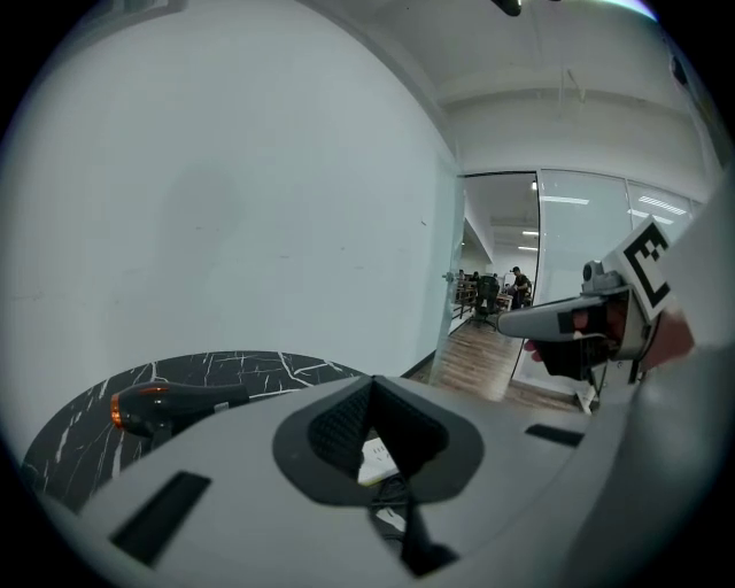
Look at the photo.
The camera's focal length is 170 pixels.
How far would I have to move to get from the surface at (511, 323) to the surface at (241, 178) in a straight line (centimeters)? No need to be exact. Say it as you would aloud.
Seventy-one centimetres.
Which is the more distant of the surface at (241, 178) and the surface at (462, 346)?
The surface at (462, 346).
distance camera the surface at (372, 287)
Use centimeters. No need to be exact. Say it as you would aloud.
Ninety-four centimetres.
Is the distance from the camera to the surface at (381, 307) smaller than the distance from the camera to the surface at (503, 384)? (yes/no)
Yes.
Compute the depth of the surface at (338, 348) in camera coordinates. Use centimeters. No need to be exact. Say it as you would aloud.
Eighty-two centimetres.
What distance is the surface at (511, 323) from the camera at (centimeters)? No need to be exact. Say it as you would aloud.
Thirteen centimetres.
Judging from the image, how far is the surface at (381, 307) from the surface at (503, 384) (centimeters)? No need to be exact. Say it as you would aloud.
One hundred sixty-two centimetres.
